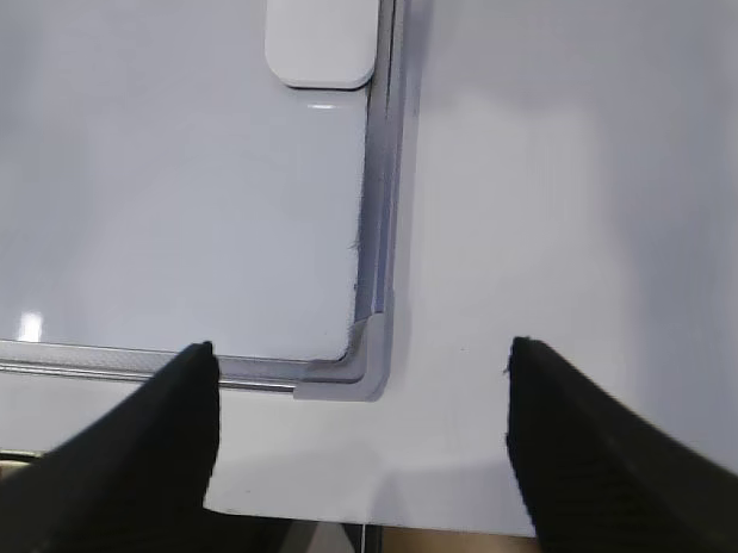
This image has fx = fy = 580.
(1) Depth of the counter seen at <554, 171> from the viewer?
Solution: 33.2 centimetres
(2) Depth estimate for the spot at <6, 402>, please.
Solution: 33.2 centimetres
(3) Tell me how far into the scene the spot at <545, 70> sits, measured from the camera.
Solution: 33.8 centimetres
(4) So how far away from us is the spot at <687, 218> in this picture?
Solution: 32.6 centimetres
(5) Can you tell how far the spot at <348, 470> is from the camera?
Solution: 32.1 centimetres
